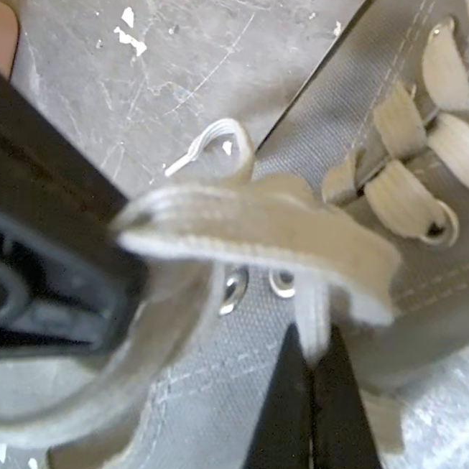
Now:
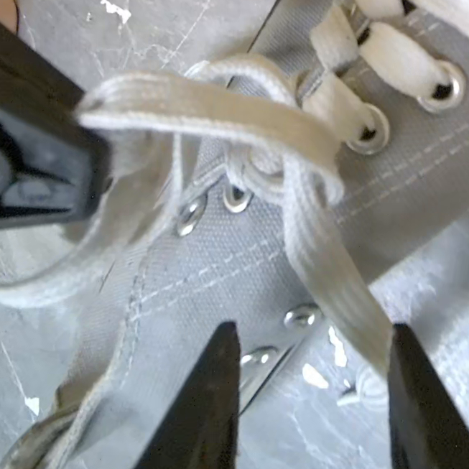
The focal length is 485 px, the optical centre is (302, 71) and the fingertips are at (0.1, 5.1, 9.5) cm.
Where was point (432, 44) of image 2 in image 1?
out of view
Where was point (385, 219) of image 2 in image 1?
[443, 315]
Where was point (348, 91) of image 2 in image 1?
[418, 185]
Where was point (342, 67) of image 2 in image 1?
[407, 155]
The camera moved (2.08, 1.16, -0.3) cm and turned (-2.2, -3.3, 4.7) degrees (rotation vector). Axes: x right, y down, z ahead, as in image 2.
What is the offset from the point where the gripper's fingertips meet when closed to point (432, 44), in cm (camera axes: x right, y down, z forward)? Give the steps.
In image 1: out of view, so can't triangulate
Estimated depth ≈ 9.5 cm
Right of the camera = (x - centre x) * depth / focal length = (432 - 302) * 9.5 / 485 = 2.5 cm
Down from the camera = (y - centre y) * depth / focal length = (44 - 71) * 9.5 / 485 = -0.5 cm
Offset = (right, down, depth) - fingertips = (2.5, -0.5, 9.5) - (0.1, 5.1, 9.5) = (2.4, -5.6, 0.0) cm
Between the fingers? no
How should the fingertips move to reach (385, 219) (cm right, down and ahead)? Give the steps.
In image 1: (443, 315)
Lens distortion: small
Without the rotation = (443, 315) rotated by (2.2, 3.3, -4.7) degrees = (490, 283)
Parallax in x = 490 - 385 = 105 px
Pixels from centre = 490 - 302 = 188 px
Depth = (focal length * move right - pixels from centre * move ahead) / parallax = (485 * 2.08 - 188 * (-0.3)) / 105 = (1008.8 - (-56.4)) / 105 = 1065.2 / 105 = 10.1 cm
Right of the camera ≈ 1.7 cm
Down from the camera ≈ 2.9 cm
Offset = (right, down, depth) - fingertips = (1.7, 2.9, 10.1) - (0.1, 5.1, 9.5) = (1.6, -2.2, 0.6) cm
Between the fingers? no
